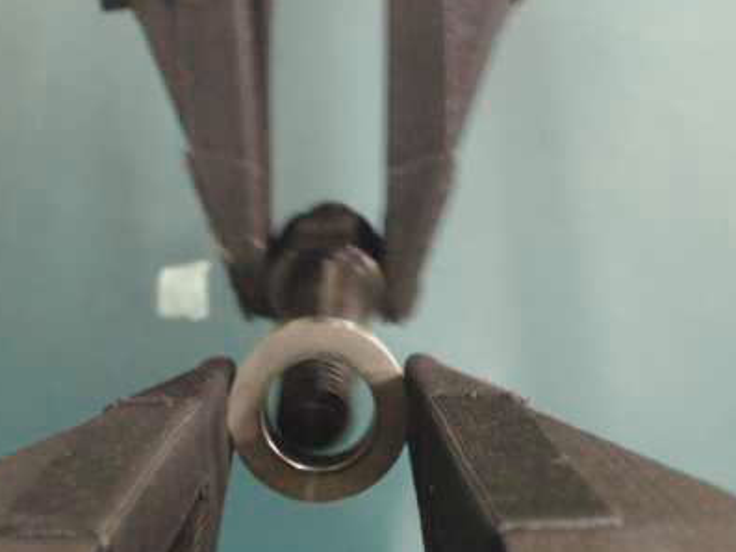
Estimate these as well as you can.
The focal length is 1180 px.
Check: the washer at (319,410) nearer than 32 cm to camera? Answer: Yes.
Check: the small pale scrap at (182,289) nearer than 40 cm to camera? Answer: Yes.
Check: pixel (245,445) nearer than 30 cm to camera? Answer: Yes.
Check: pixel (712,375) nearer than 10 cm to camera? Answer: No.
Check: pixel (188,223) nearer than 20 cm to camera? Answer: No.
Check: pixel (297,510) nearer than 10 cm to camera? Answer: No.
